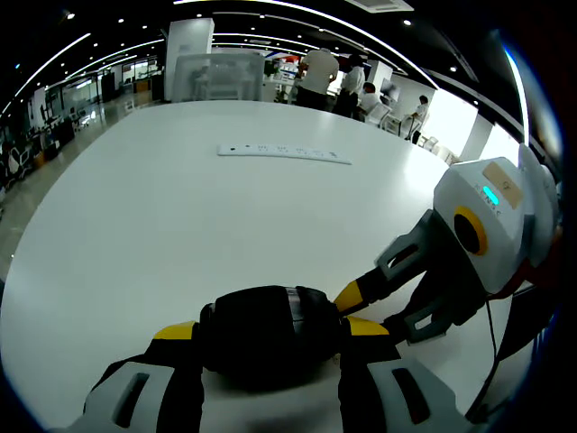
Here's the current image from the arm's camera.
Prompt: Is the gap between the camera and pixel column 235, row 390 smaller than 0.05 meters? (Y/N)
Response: N

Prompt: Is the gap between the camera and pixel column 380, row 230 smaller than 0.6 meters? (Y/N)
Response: Y

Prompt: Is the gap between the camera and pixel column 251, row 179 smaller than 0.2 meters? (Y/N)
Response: N

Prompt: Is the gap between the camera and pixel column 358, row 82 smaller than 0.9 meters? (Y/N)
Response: N

